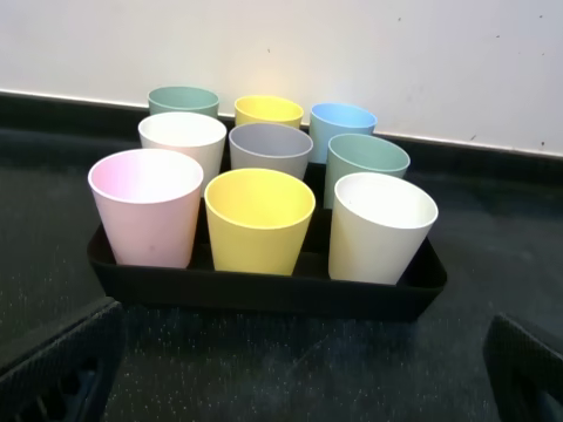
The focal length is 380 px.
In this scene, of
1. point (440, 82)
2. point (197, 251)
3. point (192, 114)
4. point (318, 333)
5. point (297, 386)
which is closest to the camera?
point (297, 386)

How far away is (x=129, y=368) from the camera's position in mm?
241

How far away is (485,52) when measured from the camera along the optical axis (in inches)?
18.11

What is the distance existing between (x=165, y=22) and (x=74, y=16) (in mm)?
109

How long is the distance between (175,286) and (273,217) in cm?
9.9

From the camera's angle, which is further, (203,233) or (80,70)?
(80,70)

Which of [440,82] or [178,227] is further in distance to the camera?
[440,82]

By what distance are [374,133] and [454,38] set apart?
0.145m

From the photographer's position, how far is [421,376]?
260 millimetres

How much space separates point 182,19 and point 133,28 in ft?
0.203

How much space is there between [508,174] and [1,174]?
0.646m

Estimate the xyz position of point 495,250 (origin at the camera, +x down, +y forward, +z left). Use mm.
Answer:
(43, 408, -232)

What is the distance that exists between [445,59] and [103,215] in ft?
1.391

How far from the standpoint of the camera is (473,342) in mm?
290

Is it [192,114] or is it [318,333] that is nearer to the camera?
[318,333]

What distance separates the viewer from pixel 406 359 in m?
0.271

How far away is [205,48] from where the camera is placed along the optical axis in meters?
0.463

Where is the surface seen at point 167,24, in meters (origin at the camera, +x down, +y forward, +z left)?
(-0.222, 0.450, 0.136)

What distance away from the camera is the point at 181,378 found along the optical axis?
240mm

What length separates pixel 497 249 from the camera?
40.9 cm

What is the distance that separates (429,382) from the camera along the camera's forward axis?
257 mm

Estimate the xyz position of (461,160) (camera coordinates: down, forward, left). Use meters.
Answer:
(-0.071, 0.525, -0.250)

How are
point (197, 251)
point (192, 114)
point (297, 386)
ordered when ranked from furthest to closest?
1. point (192, 114)
2. point (197, 251)
3. point (297, 386)
